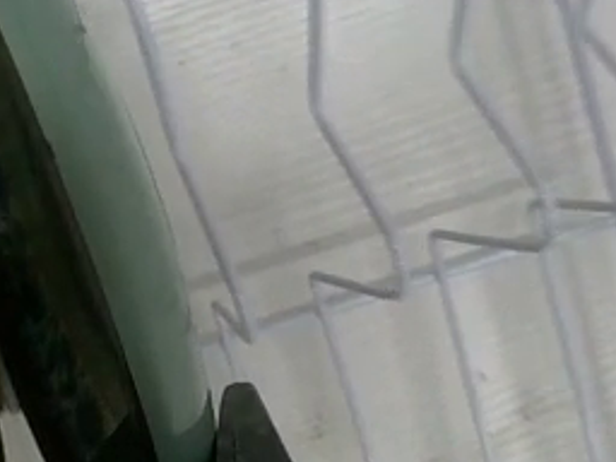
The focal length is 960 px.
depth reading for the point at x=559, y=13 = 27.2 centimetres
the point at x=487, y=316 rearward offset from the point at x=150, y=362 = 17.0 centimetres
the point at x=607, y=107 to the point at x=352, y=369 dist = 10.4 centimetres
